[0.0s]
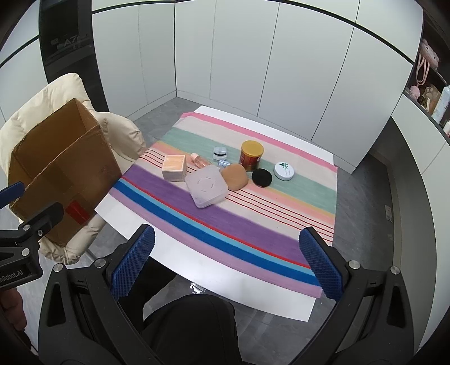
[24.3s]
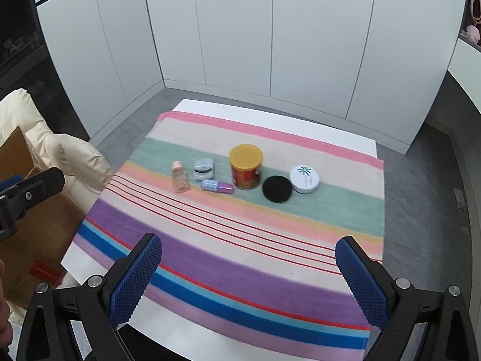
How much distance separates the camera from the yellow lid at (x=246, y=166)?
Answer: Approximately 35 cm
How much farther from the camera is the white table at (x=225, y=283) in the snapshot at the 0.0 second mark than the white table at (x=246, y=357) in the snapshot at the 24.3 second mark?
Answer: 6 cm
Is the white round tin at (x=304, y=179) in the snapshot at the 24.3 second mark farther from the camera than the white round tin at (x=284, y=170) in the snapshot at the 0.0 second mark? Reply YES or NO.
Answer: NO
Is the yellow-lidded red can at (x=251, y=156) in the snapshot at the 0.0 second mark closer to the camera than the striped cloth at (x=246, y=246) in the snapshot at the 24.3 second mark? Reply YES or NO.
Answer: NO
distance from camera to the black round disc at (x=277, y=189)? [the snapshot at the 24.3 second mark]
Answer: Approximately 38 cm
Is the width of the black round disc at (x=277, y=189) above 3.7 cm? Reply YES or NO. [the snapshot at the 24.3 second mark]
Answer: YES
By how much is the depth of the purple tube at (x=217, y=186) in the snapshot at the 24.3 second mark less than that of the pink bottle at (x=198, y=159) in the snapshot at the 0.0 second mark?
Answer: 7 cm
